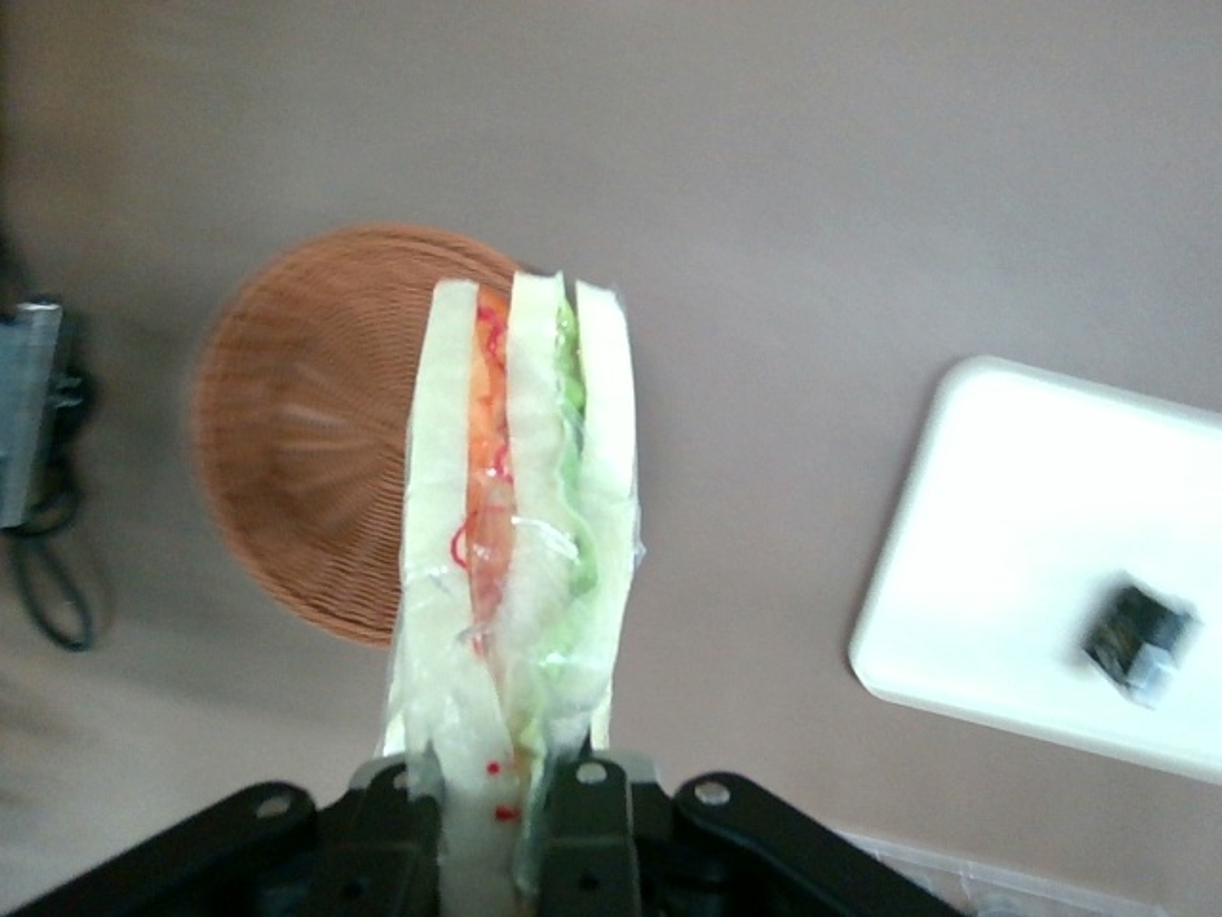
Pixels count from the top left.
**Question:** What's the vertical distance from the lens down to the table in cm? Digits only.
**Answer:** 54.1

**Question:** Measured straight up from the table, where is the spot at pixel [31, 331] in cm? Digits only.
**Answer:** 7.1

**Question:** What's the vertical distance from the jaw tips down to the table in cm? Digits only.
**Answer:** 39.4

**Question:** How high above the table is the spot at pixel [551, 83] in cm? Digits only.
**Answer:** 0.0

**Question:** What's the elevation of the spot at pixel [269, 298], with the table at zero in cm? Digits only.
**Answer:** 4.9

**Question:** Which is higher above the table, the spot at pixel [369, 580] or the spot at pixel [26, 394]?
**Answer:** spot at pixel [26, 394]

